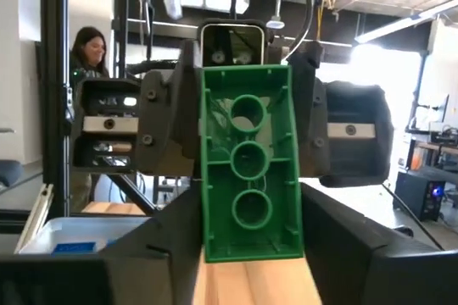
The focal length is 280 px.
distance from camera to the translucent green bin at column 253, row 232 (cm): 9
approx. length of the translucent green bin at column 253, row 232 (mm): 65
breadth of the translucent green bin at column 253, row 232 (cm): 3
